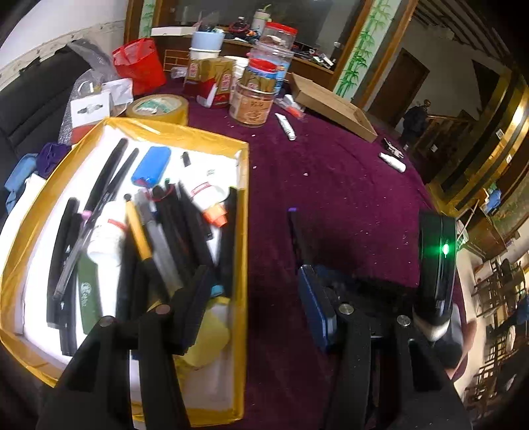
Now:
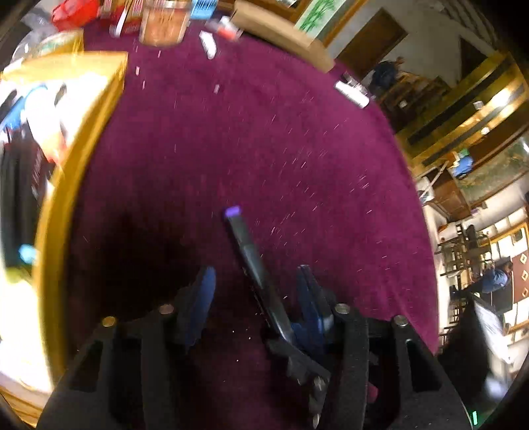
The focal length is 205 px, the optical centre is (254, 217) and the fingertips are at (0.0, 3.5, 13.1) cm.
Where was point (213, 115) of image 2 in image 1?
[309, 199]
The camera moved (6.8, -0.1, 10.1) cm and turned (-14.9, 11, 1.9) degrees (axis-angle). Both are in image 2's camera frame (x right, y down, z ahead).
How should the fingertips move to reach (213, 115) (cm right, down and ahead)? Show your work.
Match in image 1: (309, 199)
Lens distortion: too large to triangulate
Estimated depth ≈ 19.6 cm
Right of the camera ≈ -4.4 cm
Down from the camera ≈ -10.9 cm
From the fingertips = (right, down, depth) - fingertips = (-4.4, -10.9, 19.6) - (0.0, 3.5, 13.1) = (-4.4, -14.4, 6.5) cm
Would closing now pinch that exact spot? no
